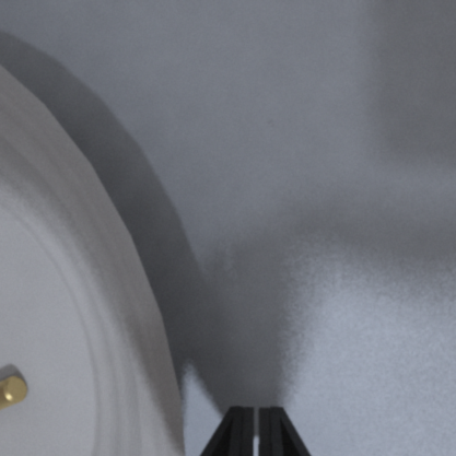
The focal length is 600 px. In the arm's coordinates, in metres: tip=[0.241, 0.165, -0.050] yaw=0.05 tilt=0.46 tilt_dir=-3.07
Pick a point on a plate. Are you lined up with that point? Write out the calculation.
Plate: pixel (30, 315)
Going straight down, the gripper lands at: (275, 424)
Gap right in the picture: about -0.069 m
Gap up in the picture: about 0.017 m
Picture right, in the arm's axes = (cos(yaw), sin(yaw)) = (cos(0.05), sin(0.05)) = (0.999, 0.050)
Picture up, in the arm's axes = (-sin(yaw), cos(yaw)) = (-0.050, 0.999)
Move = gap right * picture right + gap up * picture up = -0.069 * (0.999, 0.050) + 0.017 * (-0.050, 0.999) = (-0.070, 0.014) m
Target = tip + move = (0.241, 0.165) + (-0.070, 0.014) = (0.171, 0.179) m
Length of the move = sqrt((-0.070)^2 + 0.014^2) = 0.071 m
Lined up (within 0.02 m)? 0.071 >= 0.02, so no
